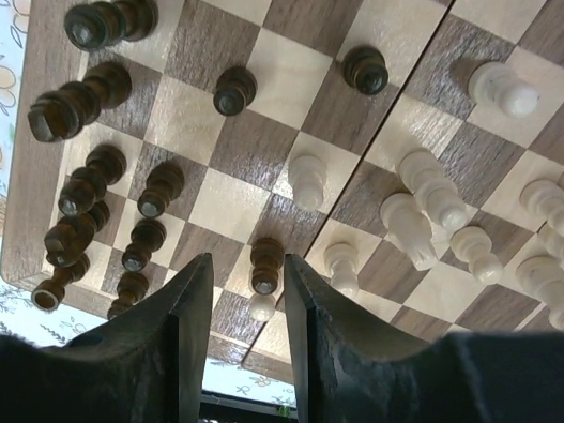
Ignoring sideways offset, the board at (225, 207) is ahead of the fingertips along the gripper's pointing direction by 4 cm.
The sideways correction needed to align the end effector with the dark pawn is 1 cm right.
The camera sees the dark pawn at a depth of 19 cm.
